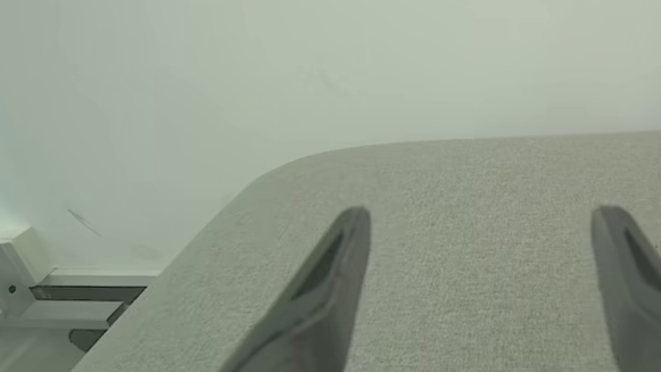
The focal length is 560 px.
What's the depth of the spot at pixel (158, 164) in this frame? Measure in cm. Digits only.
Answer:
89.0
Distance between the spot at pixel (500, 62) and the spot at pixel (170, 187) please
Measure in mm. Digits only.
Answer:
526
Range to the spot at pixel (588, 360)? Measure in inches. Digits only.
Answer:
9.8
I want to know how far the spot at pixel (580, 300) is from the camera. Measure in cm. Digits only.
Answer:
28.1
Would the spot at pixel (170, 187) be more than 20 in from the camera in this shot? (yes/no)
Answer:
yes
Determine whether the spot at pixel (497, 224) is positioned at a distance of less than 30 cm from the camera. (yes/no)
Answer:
no
